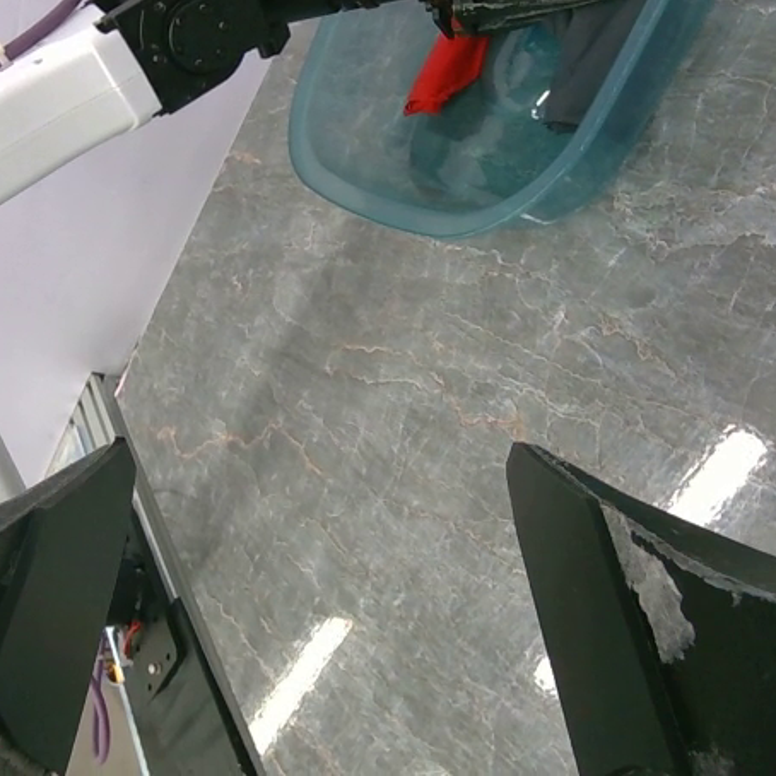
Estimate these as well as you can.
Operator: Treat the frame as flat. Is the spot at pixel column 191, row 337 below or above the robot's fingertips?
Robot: The spot at pixel column 191, row 337 appears above the robot's fingertips in the frame.
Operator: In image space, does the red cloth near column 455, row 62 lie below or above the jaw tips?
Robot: In the frame, the red cloth near column 455, row 62 is above the jaw tips.
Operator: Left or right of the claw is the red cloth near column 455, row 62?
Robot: For the red cloth near column 455, row 62, it's right.
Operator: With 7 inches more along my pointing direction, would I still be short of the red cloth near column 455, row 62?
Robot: yes
